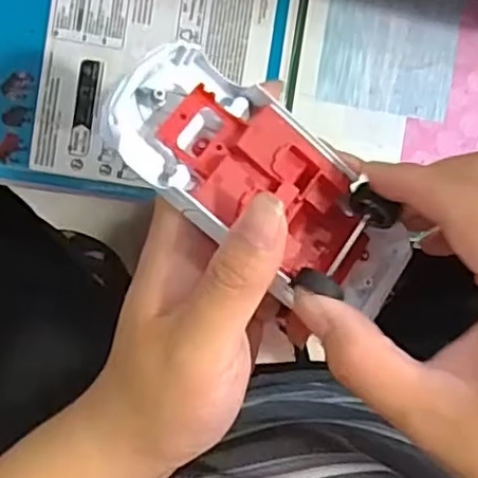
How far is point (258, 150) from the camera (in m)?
0.244
